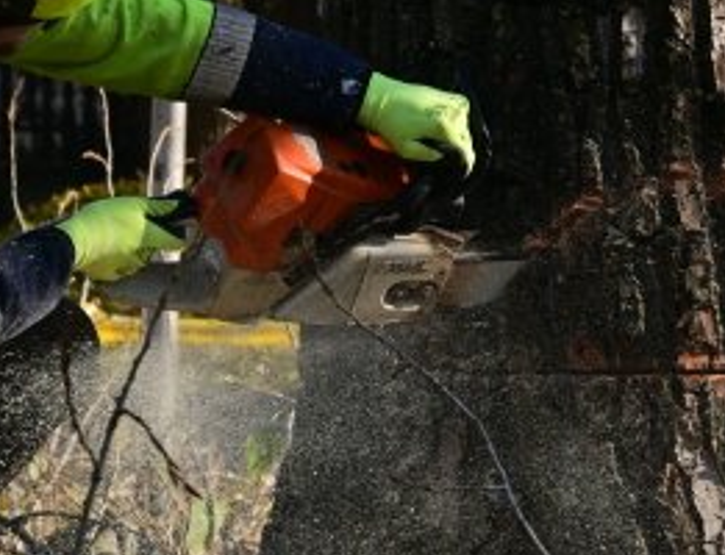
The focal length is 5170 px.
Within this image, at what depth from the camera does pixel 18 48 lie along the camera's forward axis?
8.10m

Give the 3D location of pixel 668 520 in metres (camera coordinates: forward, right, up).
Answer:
(8.31, 0.49, -0.39)

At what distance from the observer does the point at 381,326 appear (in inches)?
329

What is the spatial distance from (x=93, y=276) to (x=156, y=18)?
1.49ft

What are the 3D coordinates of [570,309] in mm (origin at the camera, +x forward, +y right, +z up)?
(8326, 335, -51)

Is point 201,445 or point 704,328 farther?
point 201,445

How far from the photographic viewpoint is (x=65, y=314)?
29.2 feet

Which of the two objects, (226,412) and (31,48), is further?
(226,412)

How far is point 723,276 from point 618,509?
0.41 meters

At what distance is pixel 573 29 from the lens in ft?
27.2

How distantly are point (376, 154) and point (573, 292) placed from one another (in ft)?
1.33

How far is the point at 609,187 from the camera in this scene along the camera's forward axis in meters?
8.30

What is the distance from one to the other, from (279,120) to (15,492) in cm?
261

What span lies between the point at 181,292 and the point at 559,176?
0.66m

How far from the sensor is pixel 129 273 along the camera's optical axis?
8169 millimetres

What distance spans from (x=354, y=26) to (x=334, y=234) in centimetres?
77

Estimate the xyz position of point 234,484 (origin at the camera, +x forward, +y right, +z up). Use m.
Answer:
(10.72, -0.26, -0.43)

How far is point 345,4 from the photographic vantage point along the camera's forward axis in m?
8.82

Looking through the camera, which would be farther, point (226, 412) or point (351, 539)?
point (226, 412)

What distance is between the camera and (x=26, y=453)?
30.8 feet

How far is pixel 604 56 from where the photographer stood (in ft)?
27.2
